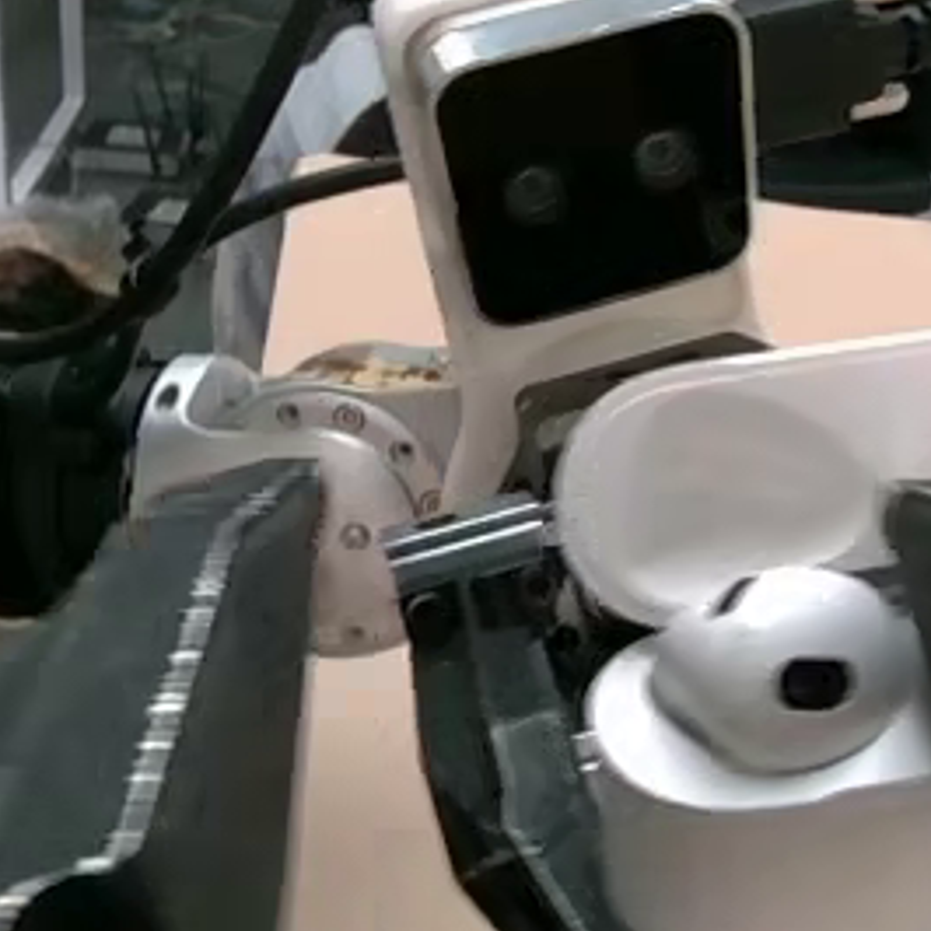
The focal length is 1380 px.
Prompt: Is the earbud small enough across to fit a 3 cm opening?
Response: Yes

